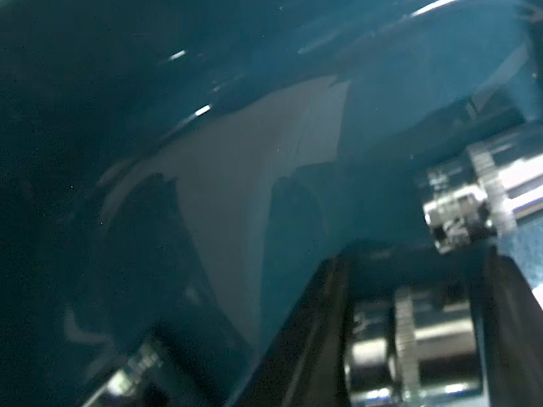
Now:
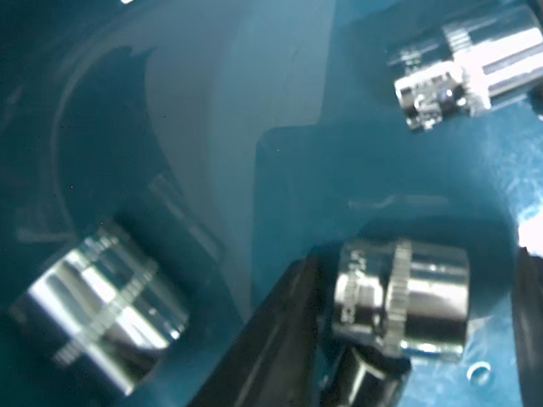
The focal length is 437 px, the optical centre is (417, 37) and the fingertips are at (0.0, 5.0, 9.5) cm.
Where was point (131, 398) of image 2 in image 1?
out of view
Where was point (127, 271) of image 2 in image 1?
[165, 394]
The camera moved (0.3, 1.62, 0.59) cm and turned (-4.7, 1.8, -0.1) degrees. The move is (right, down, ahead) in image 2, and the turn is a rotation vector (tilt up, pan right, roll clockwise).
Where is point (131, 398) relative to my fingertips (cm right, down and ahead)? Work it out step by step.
Same point in image 1: out of view, so can't triangulate
Estimated depth ~ 9.2 cm
Right of the camera ~ -6.0 cm
Down from the camera ~ 7.1 cm
From the fingertips = (right, down, depth) - fingertips = (-6.0, 7.1, 9.2) - (0.0, 5.0, 9.5) = (-6.0, 2.1, -0.3) cm
Between the fingers? no
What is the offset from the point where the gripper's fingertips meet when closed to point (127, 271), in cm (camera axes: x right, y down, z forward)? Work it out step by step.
Same point in image 1: (165, 394)
Lens distortion: small, but non-square pixels can throw off triangulation
Estimated depth ~ 8.3 cm
Right of the camera ~ -5.5 cm
Down from the camera ~ 4.2 cm
From the fingertips = (right, down, depth) - fingertips = (-5.5, 4.2, 8.3) - (0.0, 5.0, 9.5) = (-5.5, -0.8, -1.2) cm
Between the fingers? no
